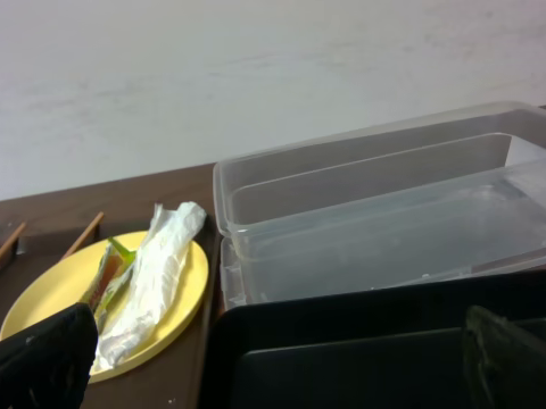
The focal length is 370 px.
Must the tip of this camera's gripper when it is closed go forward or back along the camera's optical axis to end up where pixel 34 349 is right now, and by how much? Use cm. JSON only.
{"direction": "back", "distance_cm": 2.2}

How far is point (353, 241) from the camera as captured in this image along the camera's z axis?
0.924 ft

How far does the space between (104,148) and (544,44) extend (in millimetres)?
702

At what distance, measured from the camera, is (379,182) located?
1.297 ft

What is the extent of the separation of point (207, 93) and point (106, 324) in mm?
360

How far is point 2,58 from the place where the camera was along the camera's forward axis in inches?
20.00

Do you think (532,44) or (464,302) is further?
(532,44)

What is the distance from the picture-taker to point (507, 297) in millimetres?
259

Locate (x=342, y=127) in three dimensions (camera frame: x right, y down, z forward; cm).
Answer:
(11.4, -12.5, 60.0)

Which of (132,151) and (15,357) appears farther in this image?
(132,151)

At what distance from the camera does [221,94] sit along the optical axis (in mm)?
558

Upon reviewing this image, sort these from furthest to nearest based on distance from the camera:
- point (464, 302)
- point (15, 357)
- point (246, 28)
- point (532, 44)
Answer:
point (532, 44), point (246, 28), point (464, 302), point (15, 357)

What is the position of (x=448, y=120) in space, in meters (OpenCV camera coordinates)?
(0.184, -0.087, 0.383)

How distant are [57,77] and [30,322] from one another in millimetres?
358

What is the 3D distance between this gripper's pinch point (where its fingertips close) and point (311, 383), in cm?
18.1

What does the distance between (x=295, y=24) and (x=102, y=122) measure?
12.67 inches

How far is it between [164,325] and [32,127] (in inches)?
16.95

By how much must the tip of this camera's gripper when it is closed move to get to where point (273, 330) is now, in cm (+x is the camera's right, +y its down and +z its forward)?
(0.1, 5.8, 17.8)

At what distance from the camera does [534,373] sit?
69 mm

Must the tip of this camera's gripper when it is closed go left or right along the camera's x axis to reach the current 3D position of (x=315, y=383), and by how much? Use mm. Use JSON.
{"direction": "right", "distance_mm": 29}

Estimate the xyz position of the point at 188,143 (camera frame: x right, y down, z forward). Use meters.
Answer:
(-0.136, -0.098, 0.592)

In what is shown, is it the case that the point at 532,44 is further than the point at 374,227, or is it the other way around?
the point at 532,44

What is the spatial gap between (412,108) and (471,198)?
1.168ft

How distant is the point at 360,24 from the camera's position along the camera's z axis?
52.4 centimetres

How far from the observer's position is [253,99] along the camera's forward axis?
56.5 centimetres

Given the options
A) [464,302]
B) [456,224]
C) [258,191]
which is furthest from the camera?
[258,191]

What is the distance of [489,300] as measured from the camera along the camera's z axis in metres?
0.260
